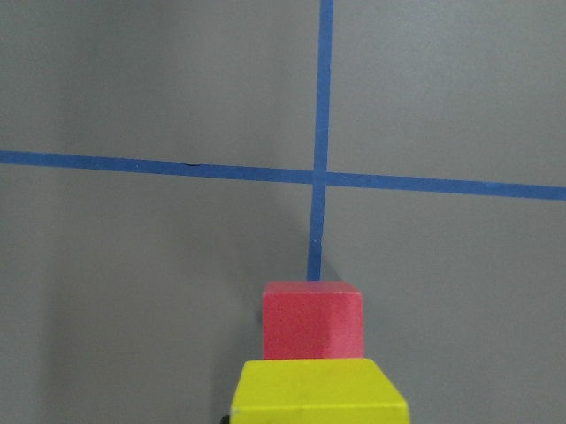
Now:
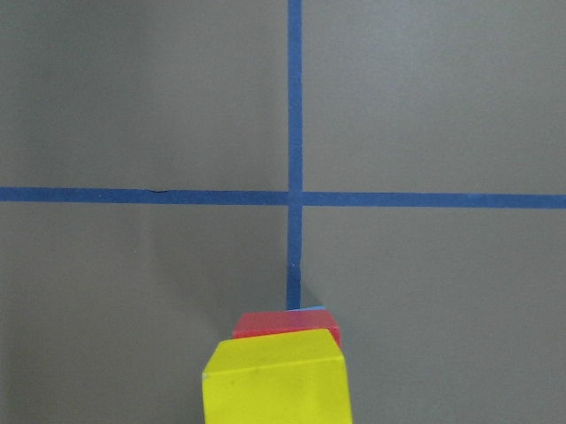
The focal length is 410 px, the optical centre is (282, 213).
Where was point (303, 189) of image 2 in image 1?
[328, 169]
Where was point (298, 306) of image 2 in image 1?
[318, 278]
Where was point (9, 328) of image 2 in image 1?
[46, 285]
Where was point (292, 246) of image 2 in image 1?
[314, 222]
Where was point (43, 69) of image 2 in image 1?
[90, 46]
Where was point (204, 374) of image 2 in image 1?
moved
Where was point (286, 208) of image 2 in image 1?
[310, 186]
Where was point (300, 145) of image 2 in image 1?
[326, 127]
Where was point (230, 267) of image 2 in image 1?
[255, 239]
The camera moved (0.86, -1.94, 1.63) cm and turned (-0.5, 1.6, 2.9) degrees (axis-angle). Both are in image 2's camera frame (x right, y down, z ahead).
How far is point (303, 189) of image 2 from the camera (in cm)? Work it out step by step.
Same point in image 1: (328, 169)
Lens distortion: small
With the camera's turn undone = (328, 169) rotated by (0.5, -1.6, -2.9) degrees = (314, 164)
Shift in y = 164 - 189 = -25 px
Pixels from centre = 164 - 213 = -49 px
Depth = (focal length · move down - pixels from centre · move ahead) / shift = (410 · (-1.94) - (-49) · 1.63) / (-25) = (-795.4 - (-79.87)) / (-25) = -715.53 / (-25) = 28.6 cm
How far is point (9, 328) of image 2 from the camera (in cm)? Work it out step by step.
Same point in image 1: (46, 285)
Lens distortion: small
With the camera's turn undone = (46, 285) rotated by (0.5, -1.6, -2.9) degrees = (35, 295)
Shift in y = 295 - 328 = -33 px
Pixels from centre = 295 - 213 = 82 px
Depth = (focal length · move down - pixels from centre · move ahead) / shift = (410 · (-1.94) - 82 · 1.63) / (-33) = (-795.4 - 133.66) / (-33) = -929.06 / (-33) = 28.2 cm
